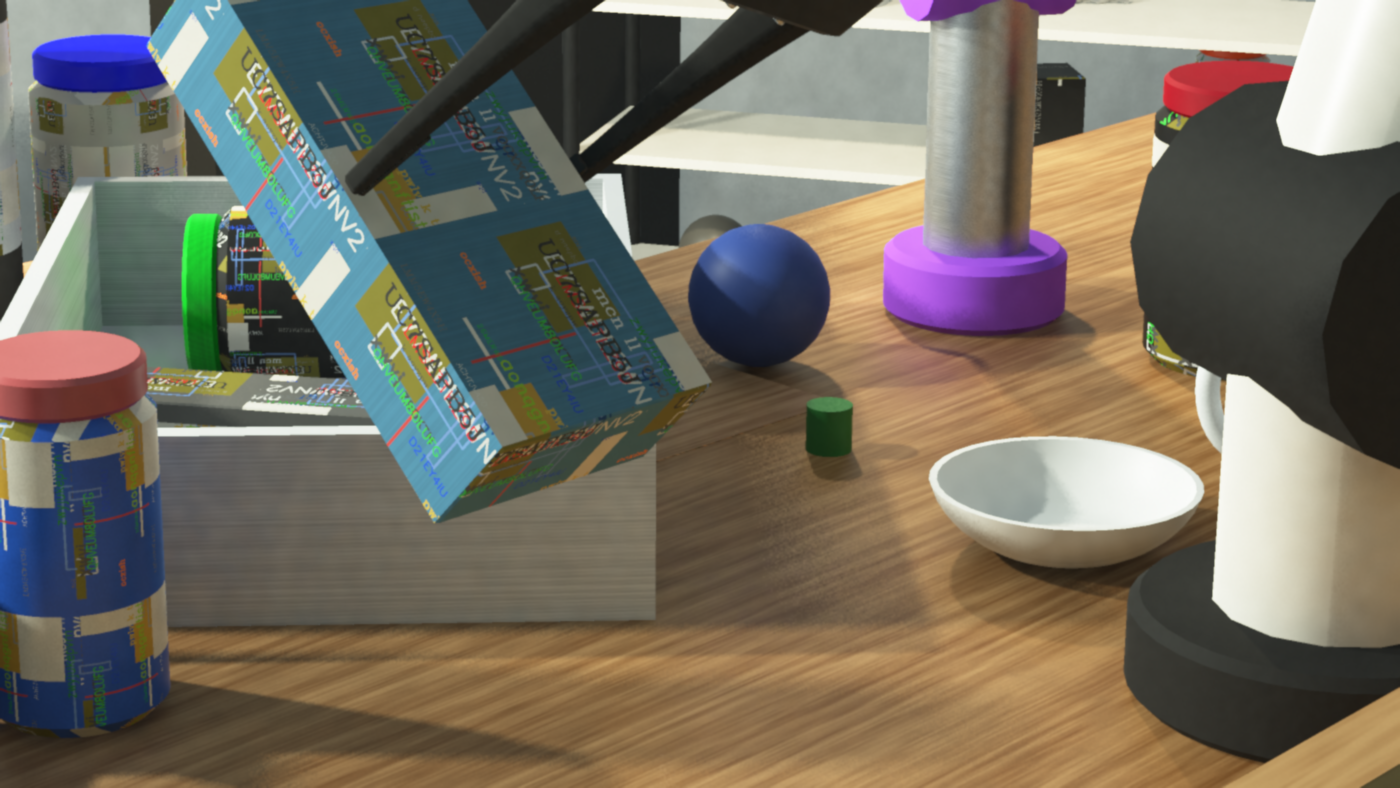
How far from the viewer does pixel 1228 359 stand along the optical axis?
104.6cm

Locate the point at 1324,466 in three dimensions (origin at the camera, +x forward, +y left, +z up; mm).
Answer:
(1030, -209, -24)

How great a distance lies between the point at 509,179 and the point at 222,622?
30.7 centimetres

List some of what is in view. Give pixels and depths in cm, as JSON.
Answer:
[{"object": "ball", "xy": [759, 295], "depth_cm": 140.9}, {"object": "cylinder", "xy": [829, 426], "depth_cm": 132.6}]

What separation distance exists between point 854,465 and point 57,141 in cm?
44.4

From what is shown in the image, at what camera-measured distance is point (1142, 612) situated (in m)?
1.079

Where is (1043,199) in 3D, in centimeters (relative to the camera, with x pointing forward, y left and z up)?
(174.8, -19.5, 11.0)

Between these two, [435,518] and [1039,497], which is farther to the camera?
[1039,497]

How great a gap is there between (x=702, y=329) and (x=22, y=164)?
2620mm

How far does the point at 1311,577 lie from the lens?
104.3 cm

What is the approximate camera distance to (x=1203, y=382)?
125.5cm

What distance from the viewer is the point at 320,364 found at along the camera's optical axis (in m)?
1.376

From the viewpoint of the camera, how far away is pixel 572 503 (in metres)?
1.138

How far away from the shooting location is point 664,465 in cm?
131.9

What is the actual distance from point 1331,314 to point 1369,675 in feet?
0.429

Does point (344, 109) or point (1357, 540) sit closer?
point (344, 109)

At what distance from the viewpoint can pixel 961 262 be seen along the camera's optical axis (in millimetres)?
1496
